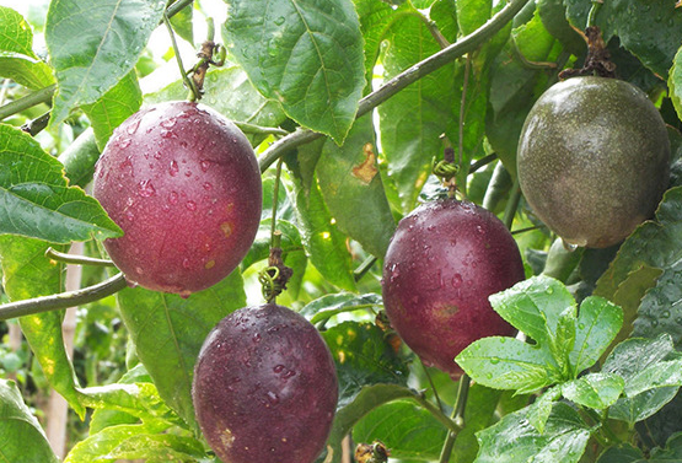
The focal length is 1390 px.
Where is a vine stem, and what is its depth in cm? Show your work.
Location: (456, 418)
Edge pixels: (444, 462), (467, 376)
Size in pixels = √((467 - 444)² + (462 - 376)²) = 89 px
Actual size ≈ 3.6 cm
Distance = focal length · actual size / size in pixels = 1390 · 3.6 / 89 = 56.2 cm
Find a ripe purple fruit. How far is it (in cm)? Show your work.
Location: (180, 195)
Edge pixels: (175, 102), (184, 294)
Size in pixels = √((184 - 175)² + (294 - 102)²) = 192 px
Actual size ≈ 6.0 cm
Distance = focal length · actual size / size in pixels = 1390 · 6.0 / 192 = 43.4 cm
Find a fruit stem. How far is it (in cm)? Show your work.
Location: (181, 65)
Edge pixels: (164, 12), (194, 101)
Size in pixels = √((194 - 164)² + (101 - 12)²) = 94 px
Actual size ≈ 3.0 cm
Distance = focal length · actual size / size in pixels = 1390 · 3.0 / 94 = 44.4 cm
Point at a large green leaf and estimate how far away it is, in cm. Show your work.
Location: (414, 108)
Edge pixels: (409, 209), (417, 17)
Size in pixels = √((417 - 409)² + (209 - 17)²) = 192 px
Actual size ≈ 7.9 cm
Distance = focal length · actual size / size in pixels = 1390 · 7.9 / 192 = 57.2 cm
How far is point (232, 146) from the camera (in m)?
0.437
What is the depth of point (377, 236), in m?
0.537
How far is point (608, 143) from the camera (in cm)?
46.8
